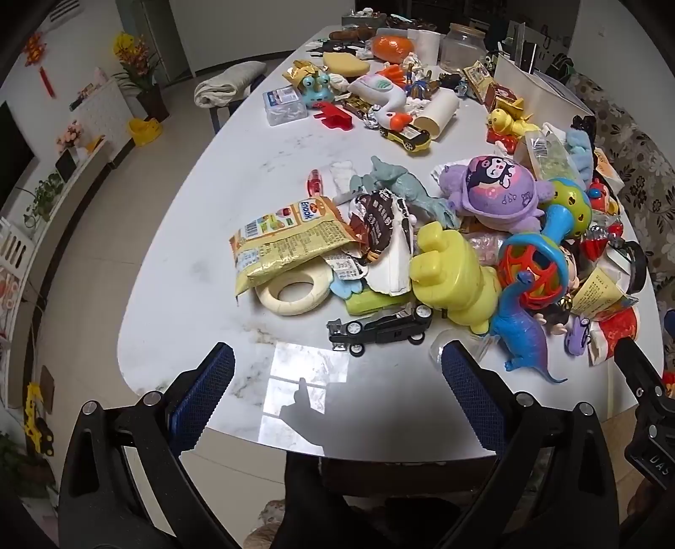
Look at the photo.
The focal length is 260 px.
The vector from the white marble tabletop at (190, 254) to the crinkled yellow snack wrapper at (287, 241) has a length of 12.5 centimetres.
The distance from the camera to the crinkled yellow snack wrapper at (287, 241) comes out to 19.9 centimetres.
The distance from the camera to the white marble tabletop at (190, 254) comes out to 24.3 centimetres.
Point (129, 272) is at a depth of 108.2 centimetres.
Looking at point (155, 415) and point (475, 161), the one further back is point (475, 161).
The estimated depth of point (384, 105) from the camera is 29.3 centimetres.
